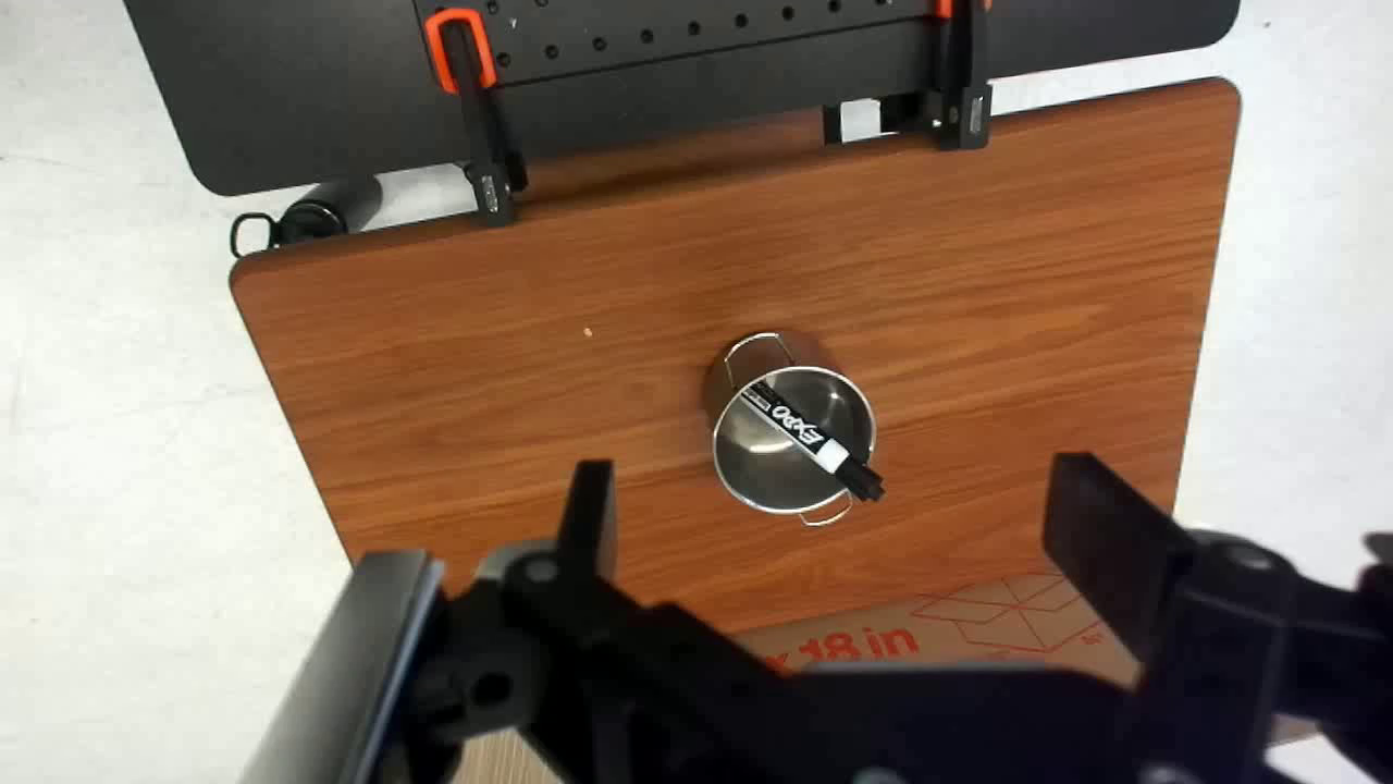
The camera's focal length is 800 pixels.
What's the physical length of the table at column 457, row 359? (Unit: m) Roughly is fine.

I make the table at column 457, row 359 about 0.60 m.

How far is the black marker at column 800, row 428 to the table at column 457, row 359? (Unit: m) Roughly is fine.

Around 0.21 m.

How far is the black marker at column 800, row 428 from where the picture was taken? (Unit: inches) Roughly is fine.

Roughly 19 in from the viewpoint.

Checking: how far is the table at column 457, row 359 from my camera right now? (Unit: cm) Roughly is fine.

I'd say 49 cm.

